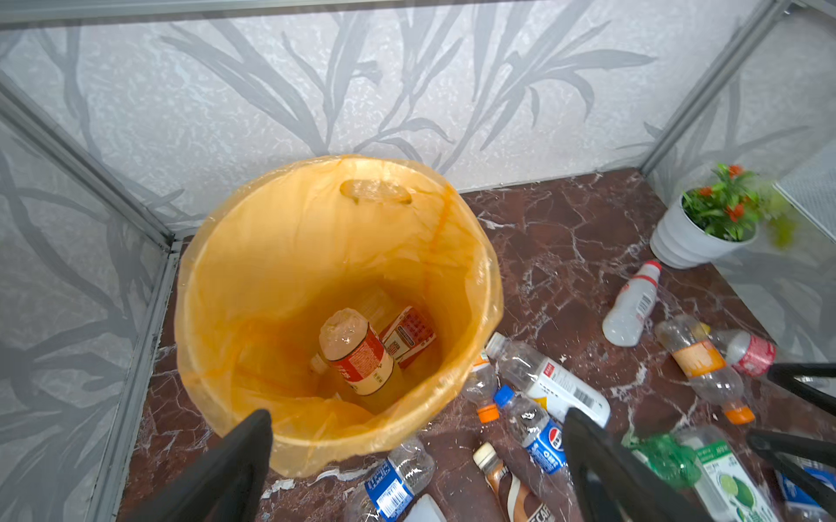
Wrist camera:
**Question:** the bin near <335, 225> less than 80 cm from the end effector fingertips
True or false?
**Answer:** True

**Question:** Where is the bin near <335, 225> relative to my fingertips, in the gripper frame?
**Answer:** Left by 10.7 cm, then down by 5.1 cm, then forward by 30.5 cm

